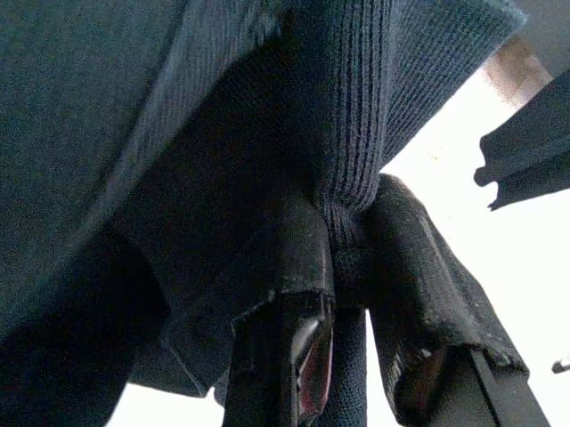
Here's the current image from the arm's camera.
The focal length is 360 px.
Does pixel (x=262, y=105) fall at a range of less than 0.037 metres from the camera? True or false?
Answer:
false
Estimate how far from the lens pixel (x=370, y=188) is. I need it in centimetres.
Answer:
7.3 centimetres
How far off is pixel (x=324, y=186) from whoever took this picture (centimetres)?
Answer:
7.2 centimetres
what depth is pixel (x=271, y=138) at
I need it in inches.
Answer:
3.6 inches
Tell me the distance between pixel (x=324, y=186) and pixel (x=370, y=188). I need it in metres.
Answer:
0.010 metres
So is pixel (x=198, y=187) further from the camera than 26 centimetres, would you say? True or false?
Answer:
false
